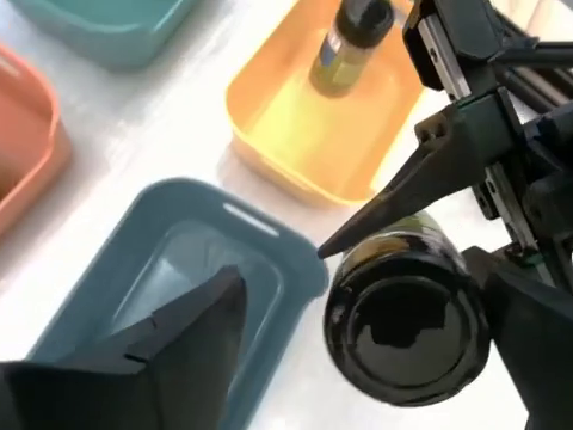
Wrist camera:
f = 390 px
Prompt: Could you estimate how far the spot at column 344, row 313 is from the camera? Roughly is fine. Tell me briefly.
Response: 9 cm, roughly.

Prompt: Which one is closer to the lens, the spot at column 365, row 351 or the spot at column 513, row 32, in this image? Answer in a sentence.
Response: I'd say the spot at column 365, row 351.

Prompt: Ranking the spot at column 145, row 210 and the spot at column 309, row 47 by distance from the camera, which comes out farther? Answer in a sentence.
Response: The spot at column 309, row 47 is the farther one.

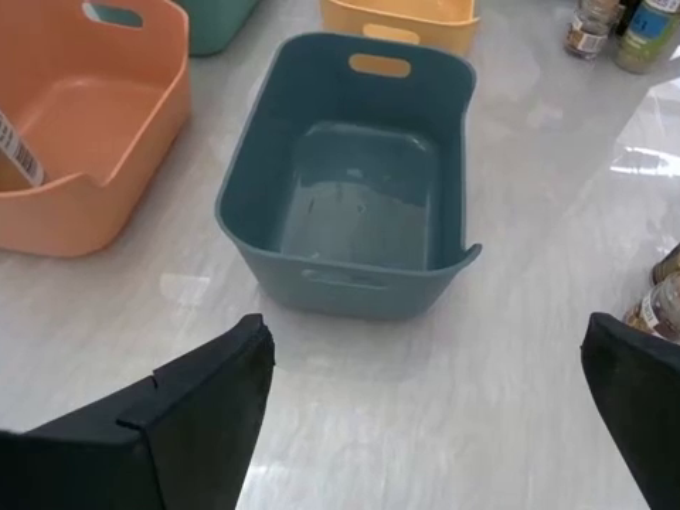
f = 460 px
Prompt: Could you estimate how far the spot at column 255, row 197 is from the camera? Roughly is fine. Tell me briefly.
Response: 30 cm, roughly.

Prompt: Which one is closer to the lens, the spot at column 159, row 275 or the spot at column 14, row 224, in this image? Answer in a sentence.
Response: I'd say the spot at column 14, row 224.

